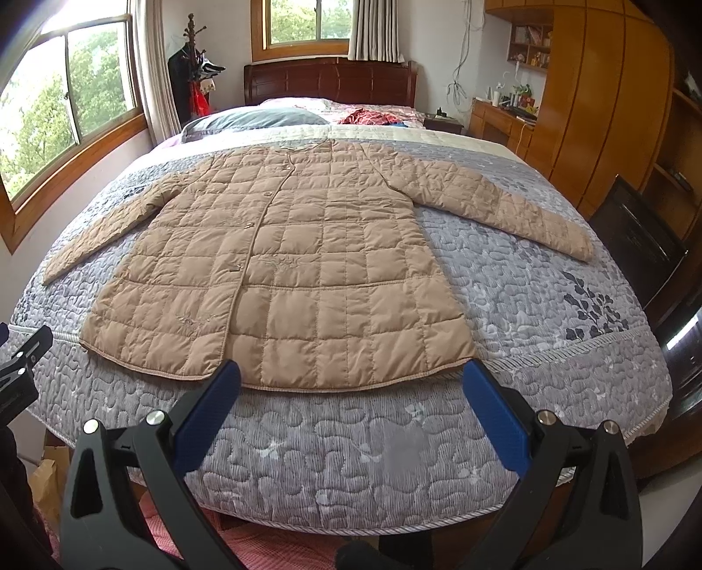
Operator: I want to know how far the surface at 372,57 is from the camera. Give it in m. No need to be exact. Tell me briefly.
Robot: 1.9 meters.
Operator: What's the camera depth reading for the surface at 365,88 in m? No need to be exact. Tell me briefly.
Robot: About 2.1 meters from the camera.
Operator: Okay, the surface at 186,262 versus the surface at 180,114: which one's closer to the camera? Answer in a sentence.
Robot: Pretty sure it's the surface at 186,262.
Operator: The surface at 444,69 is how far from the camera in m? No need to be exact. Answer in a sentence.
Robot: It's 2.0 meters away.
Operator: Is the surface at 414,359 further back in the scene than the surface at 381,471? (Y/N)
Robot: Y
